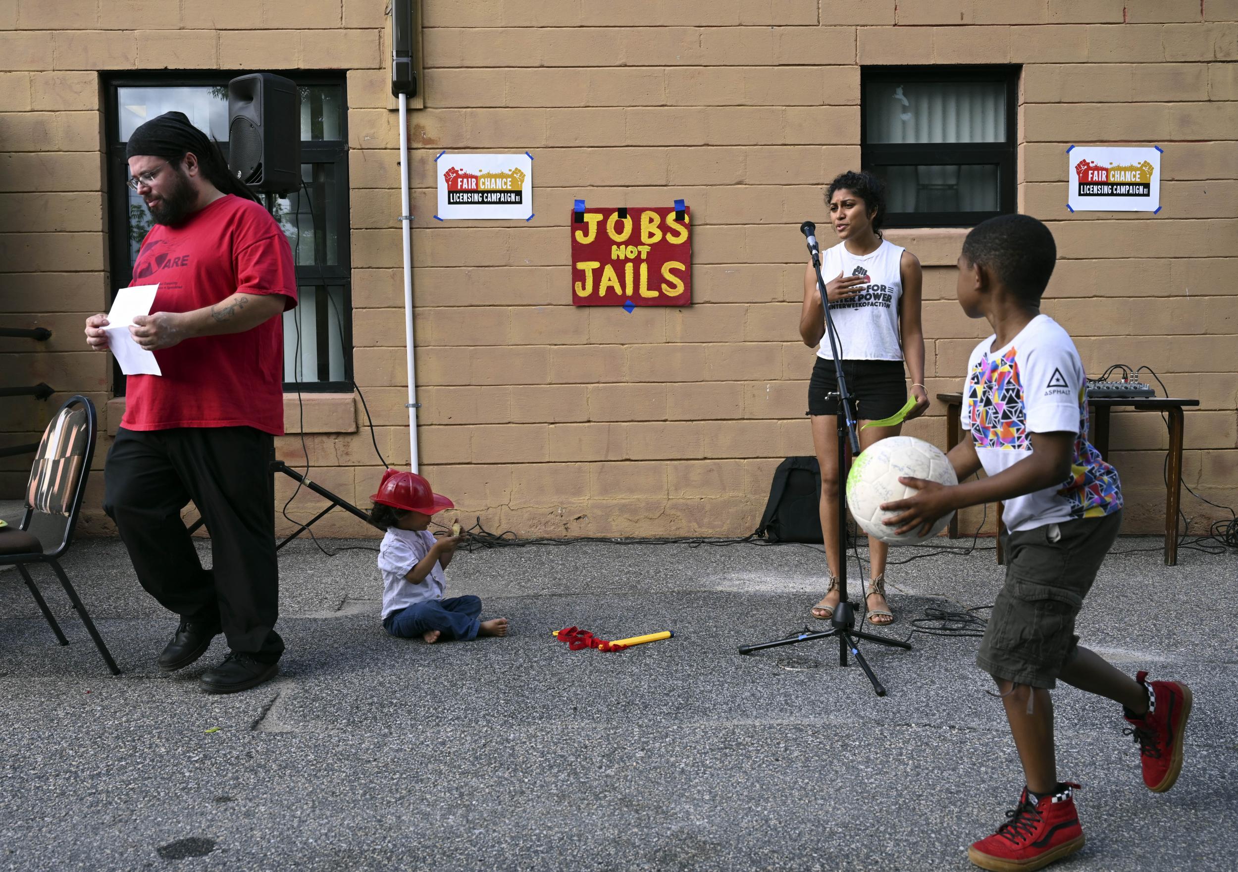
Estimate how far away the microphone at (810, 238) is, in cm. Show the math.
Edge pixels: (807, 221), (812, 255)
True span parallel to the image plane ≈ 12.9 cm
Apparent span = √((812 - 807)² + (255 - 221)²) = 34 px
Focal length ≈ 1070 px
Distance = focal length · true span / apparent span = 1070 · 12.9 / 34 = 406.0 cm
